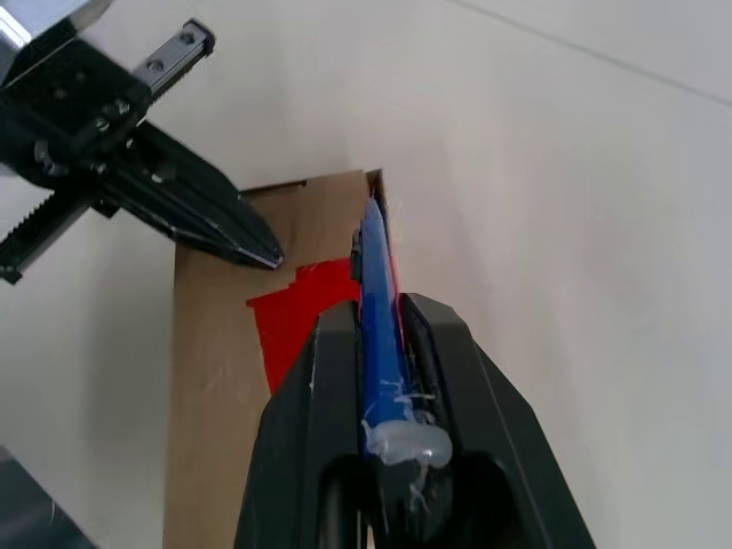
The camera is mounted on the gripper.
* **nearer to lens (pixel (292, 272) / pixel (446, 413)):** pixel (446, 413)
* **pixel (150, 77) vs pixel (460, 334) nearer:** pixel (460, 334)
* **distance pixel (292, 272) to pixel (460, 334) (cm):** 10
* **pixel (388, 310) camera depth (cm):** 8
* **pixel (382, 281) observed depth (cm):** 9
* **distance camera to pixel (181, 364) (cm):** 16
